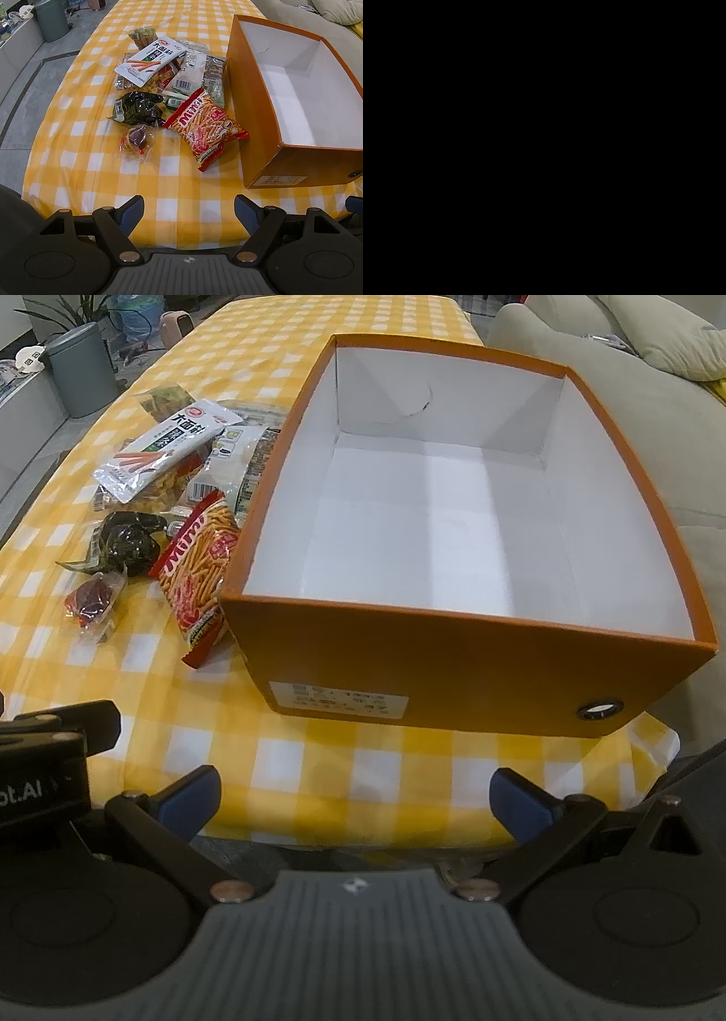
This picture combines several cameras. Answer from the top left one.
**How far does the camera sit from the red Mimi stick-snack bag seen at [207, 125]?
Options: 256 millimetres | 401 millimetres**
256 millimetres

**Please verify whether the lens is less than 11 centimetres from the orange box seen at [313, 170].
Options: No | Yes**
No

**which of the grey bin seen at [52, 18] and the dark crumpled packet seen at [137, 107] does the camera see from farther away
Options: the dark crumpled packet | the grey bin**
the grey bin

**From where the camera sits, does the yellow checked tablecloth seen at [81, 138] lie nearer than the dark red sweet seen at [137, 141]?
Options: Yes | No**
No

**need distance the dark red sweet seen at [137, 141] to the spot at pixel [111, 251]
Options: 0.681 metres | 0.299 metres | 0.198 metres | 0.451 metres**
0.198 metres

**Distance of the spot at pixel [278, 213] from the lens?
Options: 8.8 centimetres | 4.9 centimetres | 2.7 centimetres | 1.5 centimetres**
8.8 centimetres

